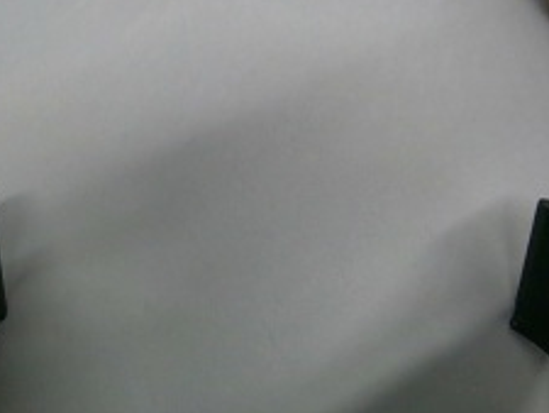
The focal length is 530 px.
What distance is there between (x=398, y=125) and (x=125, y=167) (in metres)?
0.061

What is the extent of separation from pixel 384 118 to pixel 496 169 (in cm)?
2.6

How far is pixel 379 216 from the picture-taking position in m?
0.113

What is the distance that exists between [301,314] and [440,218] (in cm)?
3.6

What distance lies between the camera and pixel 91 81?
0.116 meters

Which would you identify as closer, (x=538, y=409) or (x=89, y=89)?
(x=538, y=409)

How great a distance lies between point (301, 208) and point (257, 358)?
3.1cm

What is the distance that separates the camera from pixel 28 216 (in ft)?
0.341

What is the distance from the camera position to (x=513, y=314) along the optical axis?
9.5 centimetres

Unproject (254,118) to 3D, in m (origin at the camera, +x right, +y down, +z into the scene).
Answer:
(-0.005, -0.020, 0.117)

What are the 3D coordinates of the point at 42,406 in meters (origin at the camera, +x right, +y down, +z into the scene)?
(-0.040, 0.035, 0.089)

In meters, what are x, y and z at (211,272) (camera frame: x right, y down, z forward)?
(-0.013, 0.013, 0.105)

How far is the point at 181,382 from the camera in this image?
98 mm

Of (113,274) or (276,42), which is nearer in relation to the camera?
(113,274)

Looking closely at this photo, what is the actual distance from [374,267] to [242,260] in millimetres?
26

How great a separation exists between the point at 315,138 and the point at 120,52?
0.050 metres

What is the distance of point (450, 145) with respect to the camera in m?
0.120

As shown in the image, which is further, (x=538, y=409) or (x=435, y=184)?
(x=435, y=184)

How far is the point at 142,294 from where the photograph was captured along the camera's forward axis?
0.335 ft

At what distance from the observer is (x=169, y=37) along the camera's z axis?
0.122 metres

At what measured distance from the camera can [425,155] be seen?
0.119 metres
